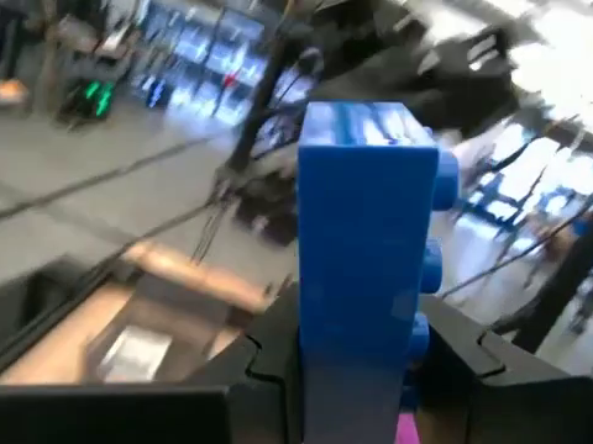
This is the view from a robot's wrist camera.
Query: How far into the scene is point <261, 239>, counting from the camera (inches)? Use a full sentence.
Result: Point <261, 239> is at a depth of 135.1 in.
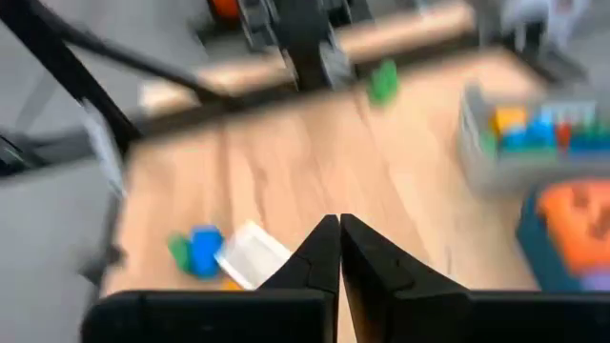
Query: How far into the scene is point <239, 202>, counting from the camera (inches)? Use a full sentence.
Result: Point <239, 202> is at a depth of 18.0 in.
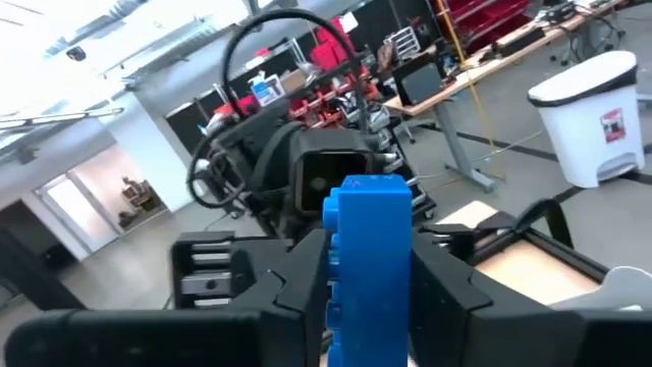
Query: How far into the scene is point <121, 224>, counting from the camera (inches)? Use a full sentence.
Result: Point <121, 224> is at a depth of 206.6 in.
